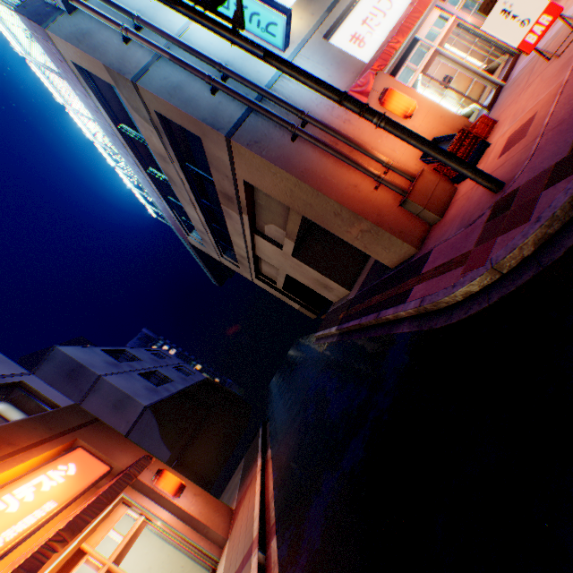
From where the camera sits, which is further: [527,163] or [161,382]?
[161,382]

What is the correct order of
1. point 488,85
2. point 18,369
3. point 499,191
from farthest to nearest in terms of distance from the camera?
point 18,369 → point 488,85 → point 499,191

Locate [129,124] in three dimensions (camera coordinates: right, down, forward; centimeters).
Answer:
(-632, -653, 1152)

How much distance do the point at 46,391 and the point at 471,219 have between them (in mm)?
13441

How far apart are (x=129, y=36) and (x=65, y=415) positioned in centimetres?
1135

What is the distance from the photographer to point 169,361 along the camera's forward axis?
91.3ft

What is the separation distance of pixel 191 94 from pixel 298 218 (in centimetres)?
463

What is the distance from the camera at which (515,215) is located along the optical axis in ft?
13.1

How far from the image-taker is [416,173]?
7715mm

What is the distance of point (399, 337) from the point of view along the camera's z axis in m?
5.84

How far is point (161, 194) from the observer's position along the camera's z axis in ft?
52.2

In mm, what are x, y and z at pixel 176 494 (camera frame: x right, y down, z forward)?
(-3215, 6102, 8398)

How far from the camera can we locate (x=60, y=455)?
25.2ft

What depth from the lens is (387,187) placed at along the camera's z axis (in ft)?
23.8

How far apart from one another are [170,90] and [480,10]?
24.5 feet

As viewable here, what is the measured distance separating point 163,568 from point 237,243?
1283 centimetres

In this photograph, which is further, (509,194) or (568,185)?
(509,194)

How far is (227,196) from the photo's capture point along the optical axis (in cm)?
1088

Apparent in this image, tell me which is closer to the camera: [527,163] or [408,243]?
[527,163]

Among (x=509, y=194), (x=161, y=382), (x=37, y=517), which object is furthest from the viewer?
(x=161, y=382)

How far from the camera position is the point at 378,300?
8.07 meters

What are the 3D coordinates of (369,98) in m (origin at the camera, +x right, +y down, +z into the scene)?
(2.35, -5.35, 8.13)

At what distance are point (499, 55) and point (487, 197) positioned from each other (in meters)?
9.86
